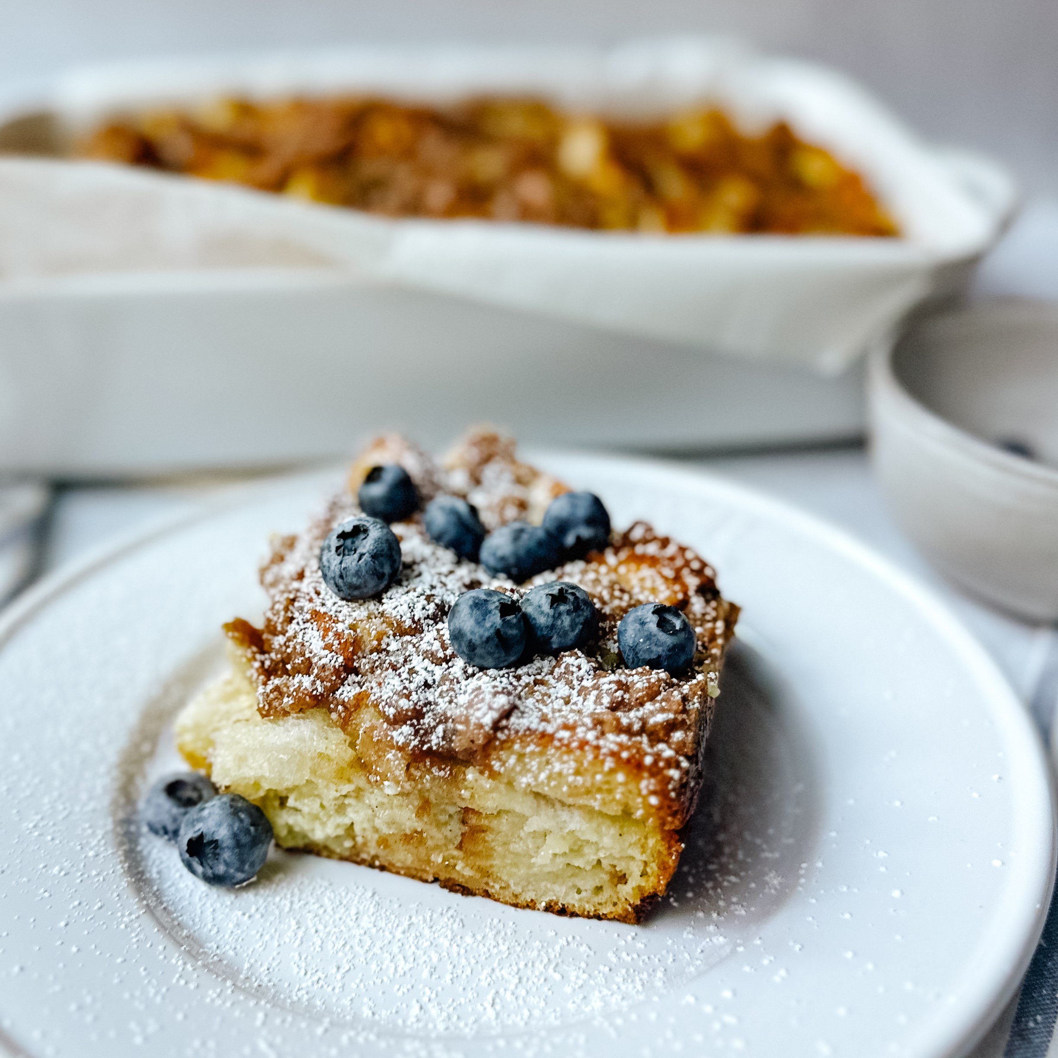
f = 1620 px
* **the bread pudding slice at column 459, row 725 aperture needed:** 80 millimetres
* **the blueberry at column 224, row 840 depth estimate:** 255 millimetres
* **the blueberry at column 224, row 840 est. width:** 15 millimetres
